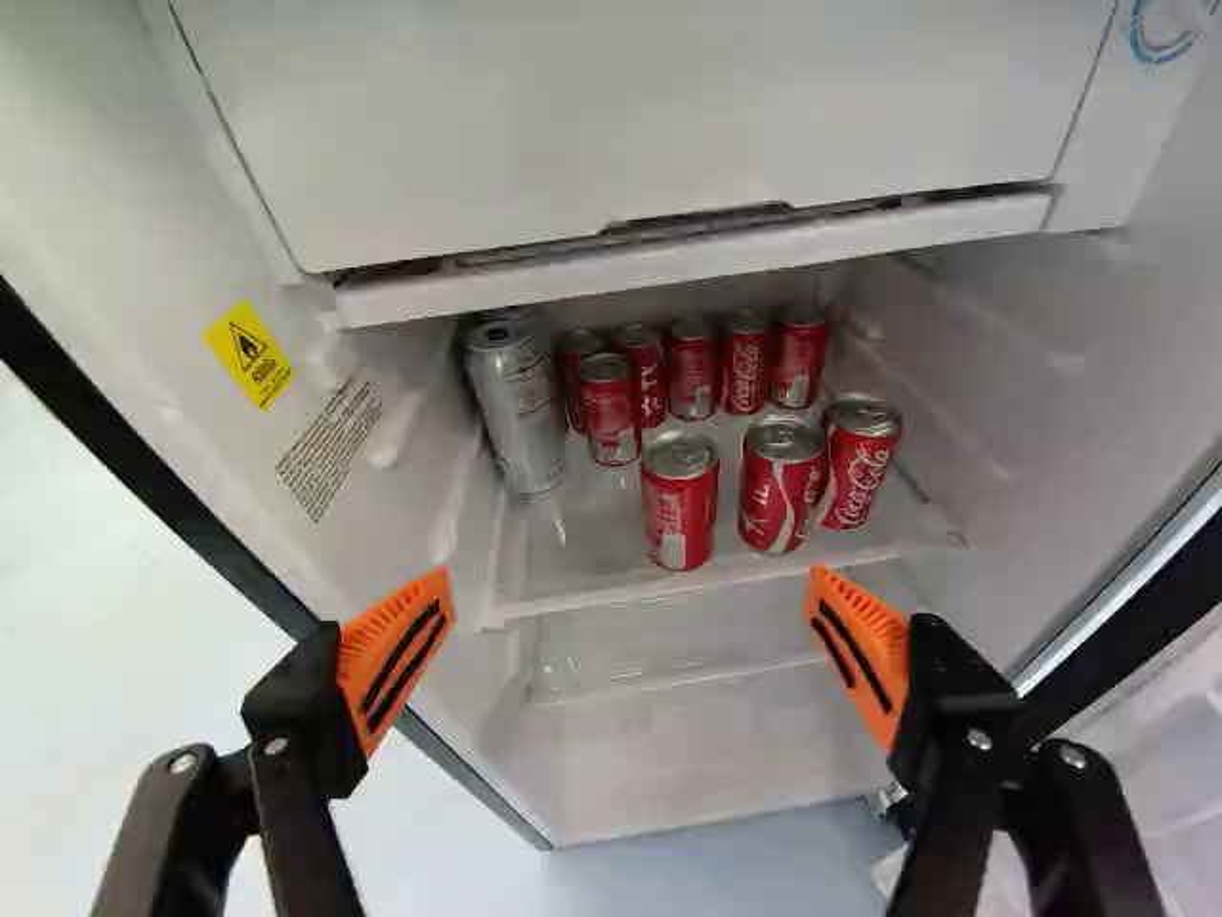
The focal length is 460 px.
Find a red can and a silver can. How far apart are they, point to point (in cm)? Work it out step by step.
Red can: at (680, 467), depth ≈ 31.1 cm
Silver can: at (510, 373), depth ≈ 37.1 cm
Offset in the image plane ≈ 15.2 cm
Depth offset = 37.1 - 31.1 = 6.0 cm
Total distance = sqrt(offset in the image plane^2 + depth offset^2) = sqrt(15.2^2 + 6.0^2) = 16.3 cm
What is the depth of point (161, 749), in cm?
68.5
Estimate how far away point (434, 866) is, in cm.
55.1
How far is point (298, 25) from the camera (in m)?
0.136
